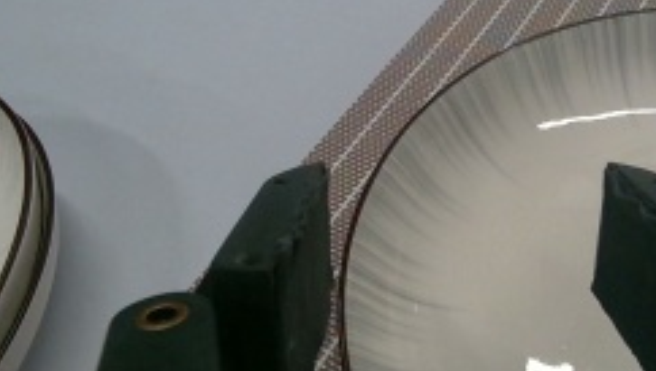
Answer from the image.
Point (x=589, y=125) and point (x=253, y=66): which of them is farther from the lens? It's point (x=253, y=66).
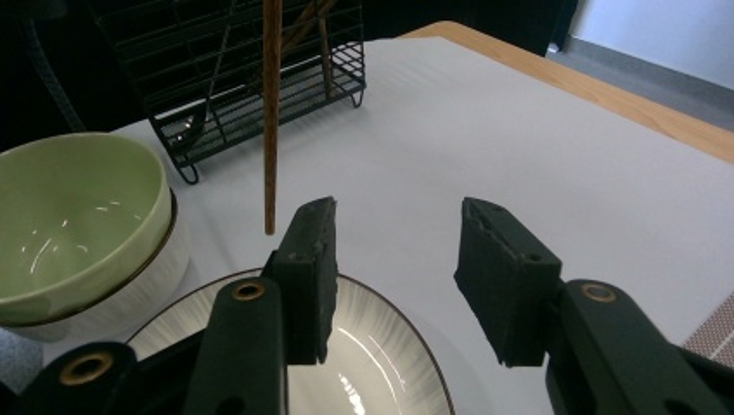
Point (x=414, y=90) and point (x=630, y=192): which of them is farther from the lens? It's point (x=414, y=90).
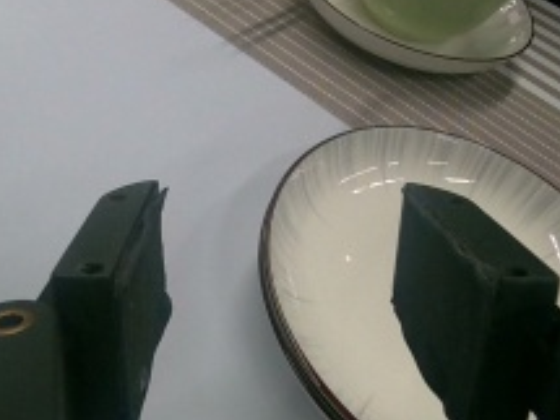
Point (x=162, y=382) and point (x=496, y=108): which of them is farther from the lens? It's point (x=496, y=108).
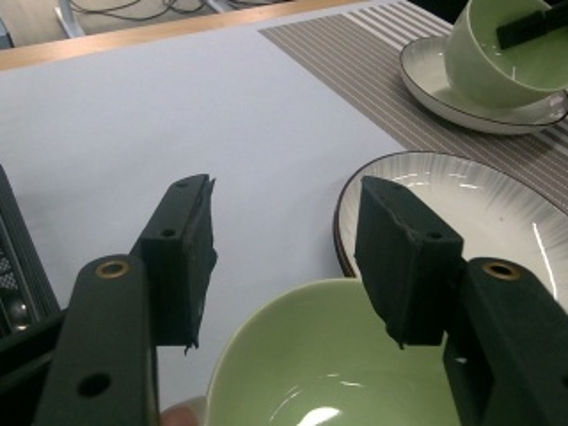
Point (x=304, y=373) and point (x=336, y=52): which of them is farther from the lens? It's point (x=336, y=52).
